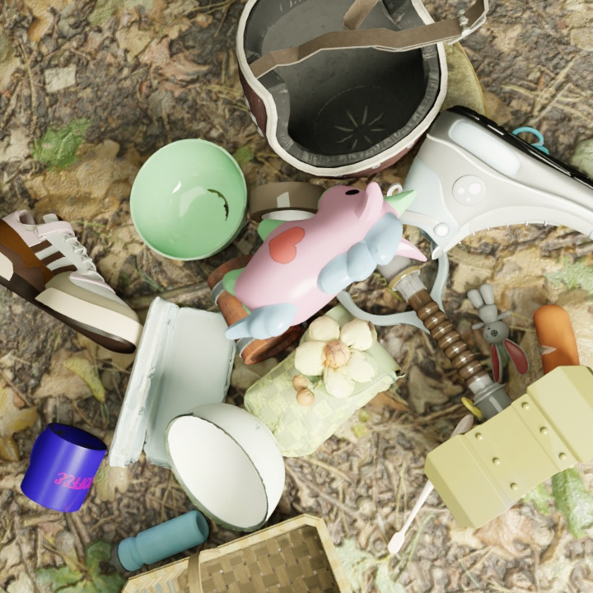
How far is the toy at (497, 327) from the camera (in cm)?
85.4
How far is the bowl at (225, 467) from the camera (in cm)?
86.0
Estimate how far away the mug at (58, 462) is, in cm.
95.8
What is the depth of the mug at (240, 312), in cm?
91.1
